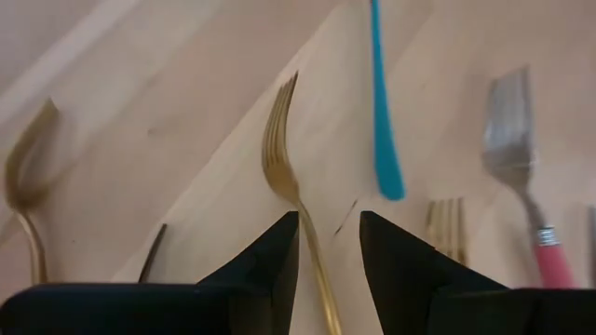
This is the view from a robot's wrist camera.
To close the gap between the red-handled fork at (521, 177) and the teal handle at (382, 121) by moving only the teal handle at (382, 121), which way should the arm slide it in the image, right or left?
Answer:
right
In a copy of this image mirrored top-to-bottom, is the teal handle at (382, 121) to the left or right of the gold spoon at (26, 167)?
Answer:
right
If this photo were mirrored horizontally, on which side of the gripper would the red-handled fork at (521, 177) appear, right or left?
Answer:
left
